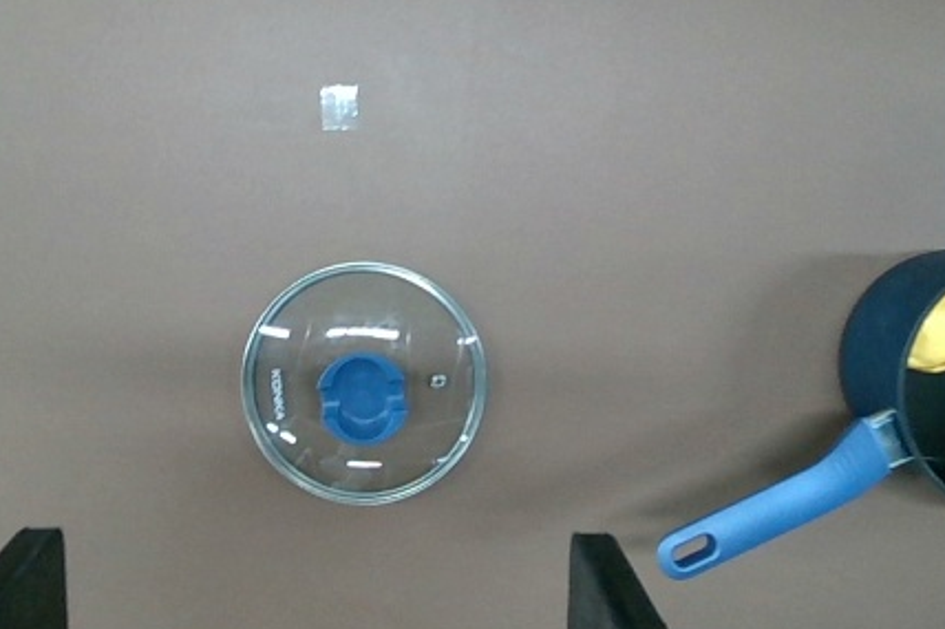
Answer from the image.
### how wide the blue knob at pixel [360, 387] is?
around 0.055 m

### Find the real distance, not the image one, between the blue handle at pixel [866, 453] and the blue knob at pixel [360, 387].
around 0.317 m

